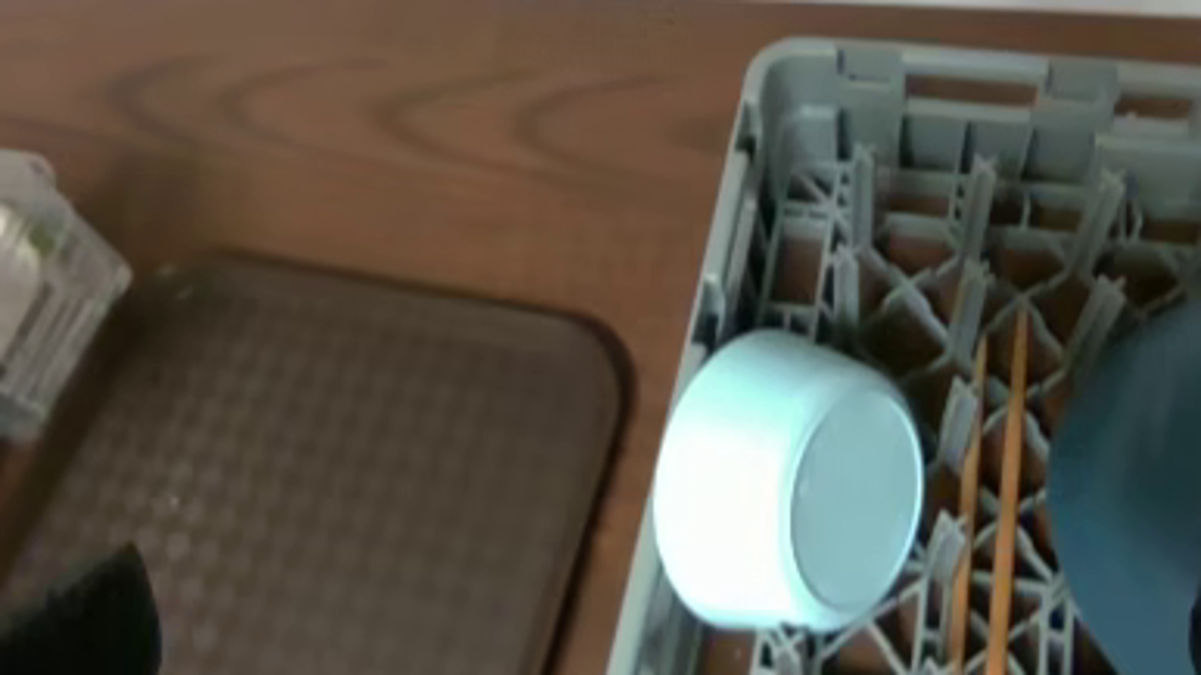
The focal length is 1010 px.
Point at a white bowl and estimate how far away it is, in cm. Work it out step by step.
Location: (791, 474)
Edge pixels: (784, 622), (793, 336)
Size in pixels = sqrt((793 - 784)^2 + (622 - 336)^2) = 286 px
Actual size ≈ 10.5 cm
Depth = focal length * actual size / size in pixels = 1010 * 10.5 / 286 = 37.1 cm
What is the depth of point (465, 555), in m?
0.479
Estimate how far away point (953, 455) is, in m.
0.455
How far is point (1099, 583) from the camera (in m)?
0.351
